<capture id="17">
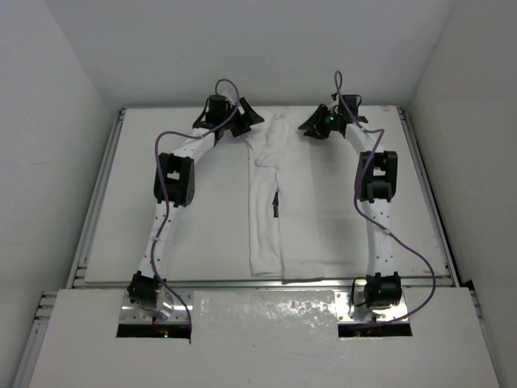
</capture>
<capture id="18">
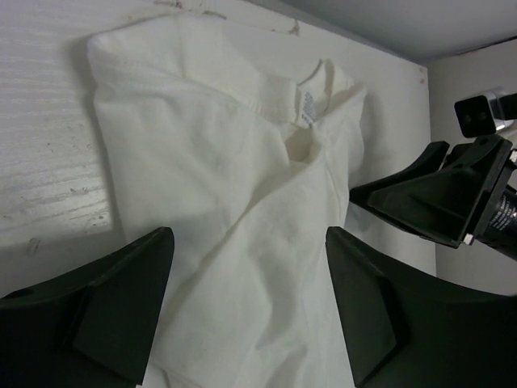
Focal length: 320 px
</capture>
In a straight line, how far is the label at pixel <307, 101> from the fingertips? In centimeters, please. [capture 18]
13
